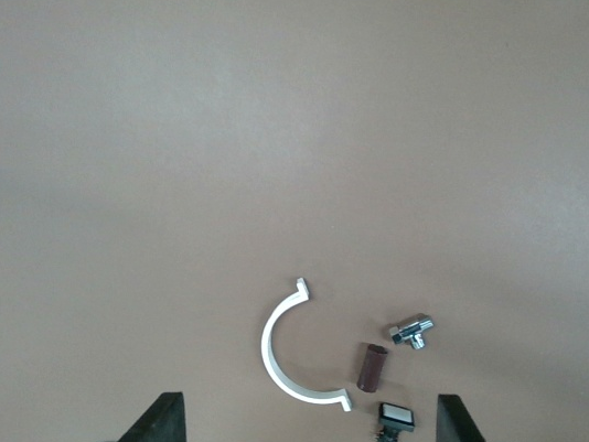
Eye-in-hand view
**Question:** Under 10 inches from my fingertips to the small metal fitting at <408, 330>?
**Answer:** no

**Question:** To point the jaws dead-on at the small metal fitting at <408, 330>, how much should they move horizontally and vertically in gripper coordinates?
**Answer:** 4.2 inches right and 2.9 inches down

